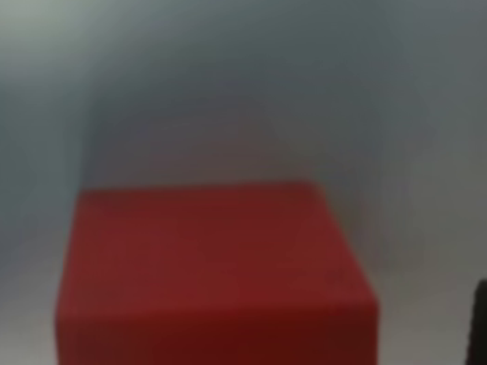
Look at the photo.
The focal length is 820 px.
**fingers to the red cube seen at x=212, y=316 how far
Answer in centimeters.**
~1.8 cm

